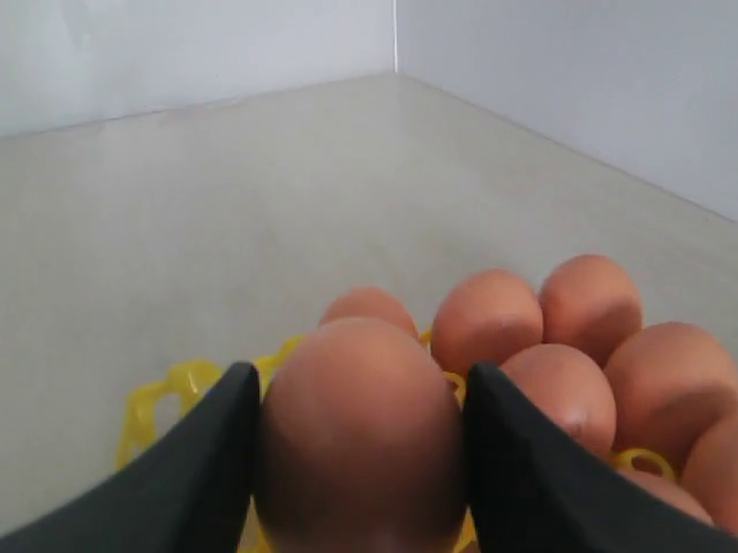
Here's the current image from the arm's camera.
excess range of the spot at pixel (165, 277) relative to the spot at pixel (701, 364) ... 0.19 meters.
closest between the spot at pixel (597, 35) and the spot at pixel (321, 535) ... The spot at pixel (321, 535).
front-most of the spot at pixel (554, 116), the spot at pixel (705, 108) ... The spot at pixel (705, 108).
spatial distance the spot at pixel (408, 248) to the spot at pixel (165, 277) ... 0.16 meters.
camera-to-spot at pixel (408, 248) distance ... 0.39 meters.
